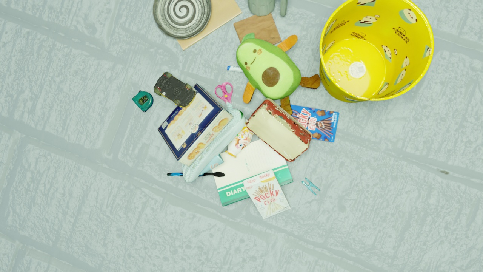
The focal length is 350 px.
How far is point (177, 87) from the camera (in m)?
0.97
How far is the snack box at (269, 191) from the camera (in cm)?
93.6
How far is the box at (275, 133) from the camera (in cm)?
92.4
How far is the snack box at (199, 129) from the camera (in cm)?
95.3
